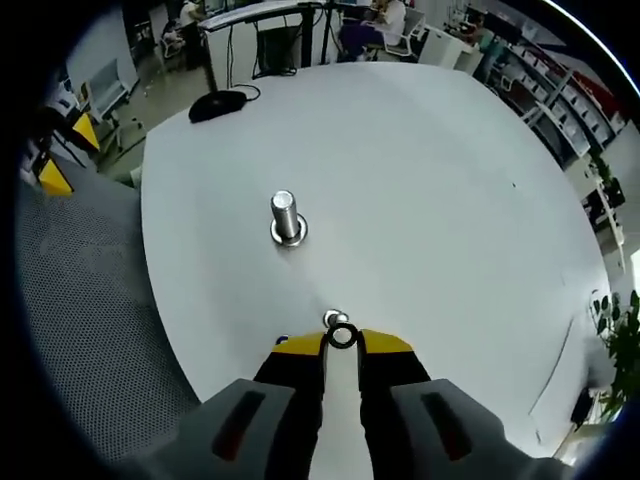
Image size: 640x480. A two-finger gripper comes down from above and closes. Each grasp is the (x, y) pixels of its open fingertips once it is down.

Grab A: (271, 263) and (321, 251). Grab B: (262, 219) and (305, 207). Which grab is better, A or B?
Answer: B

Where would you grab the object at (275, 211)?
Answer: [[263, 226], [309, 215]]

